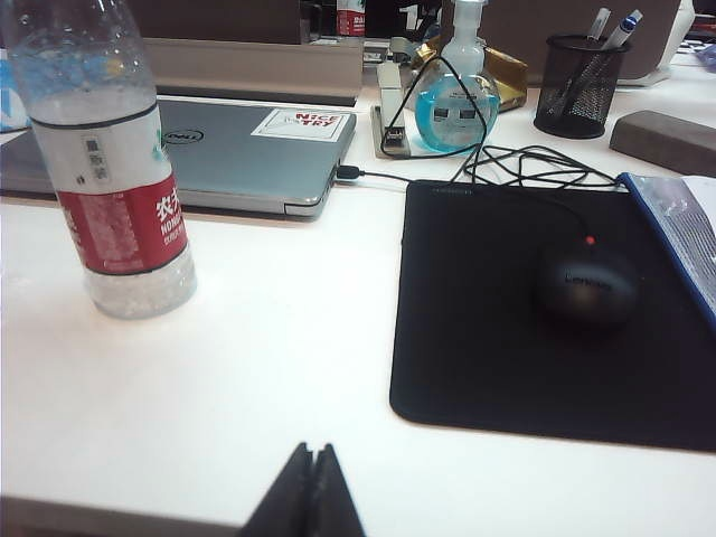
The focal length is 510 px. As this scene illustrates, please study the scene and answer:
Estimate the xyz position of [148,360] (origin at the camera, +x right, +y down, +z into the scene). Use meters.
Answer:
(-0.122, 0.053, 0.289)

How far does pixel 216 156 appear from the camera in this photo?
47.6 cm

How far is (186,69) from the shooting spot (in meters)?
0.753

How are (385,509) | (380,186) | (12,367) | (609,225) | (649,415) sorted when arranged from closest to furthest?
(385,509) → (649,415) → (12,367) → (609,225) → (380,186)

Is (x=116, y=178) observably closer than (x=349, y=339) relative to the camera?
Yes

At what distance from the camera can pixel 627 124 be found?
54.3 centimetres

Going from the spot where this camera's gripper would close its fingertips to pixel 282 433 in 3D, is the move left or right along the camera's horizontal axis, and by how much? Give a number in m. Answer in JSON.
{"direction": "left", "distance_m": 0.031}

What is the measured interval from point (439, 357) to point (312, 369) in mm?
72

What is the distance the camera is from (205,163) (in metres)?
0.461

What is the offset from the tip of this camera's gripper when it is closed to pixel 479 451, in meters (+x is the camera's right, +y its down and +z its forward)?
(0.064, 0.051, 0.148)

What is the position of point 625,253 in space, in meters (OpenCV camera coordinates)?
(0.196, -0.010, 0.383)

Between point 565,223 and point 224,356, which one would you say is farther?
point 565,223

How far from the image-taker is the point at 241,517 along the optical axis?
0.214 m

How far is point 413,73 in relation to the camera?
743 mm

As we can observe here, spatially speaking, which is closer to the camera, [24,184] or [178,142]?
[24,184]

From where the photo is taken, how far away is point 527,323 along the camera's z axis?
12.43 inches

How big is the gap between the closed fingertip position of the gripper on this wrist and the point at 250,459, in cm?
15.8

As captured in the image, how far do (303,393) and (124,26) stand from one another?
0.197m

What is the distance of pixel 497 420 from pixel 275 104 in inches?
21.73

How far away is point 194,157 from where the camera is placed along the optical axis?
1.552 feet

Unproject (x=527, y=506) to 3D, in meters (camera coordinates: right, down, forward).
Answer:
(0.070, 0.103, 0.221)

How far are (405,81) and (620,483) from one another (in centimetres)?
62.8

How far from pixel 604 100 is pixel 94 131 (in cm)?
54.3

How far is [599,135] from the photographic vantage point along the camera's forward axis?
60.0 centimetres

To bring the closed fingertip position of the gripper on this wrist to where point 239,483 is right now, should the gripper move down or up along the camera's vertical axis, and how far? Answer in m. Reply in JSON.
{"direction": "down", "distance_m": 0.059}

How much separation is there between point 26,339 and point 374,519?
0.230 m

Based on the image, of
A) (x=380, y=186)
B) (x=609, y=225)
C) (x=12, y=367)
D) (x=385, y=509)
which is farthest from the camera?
(x=380, y=186)
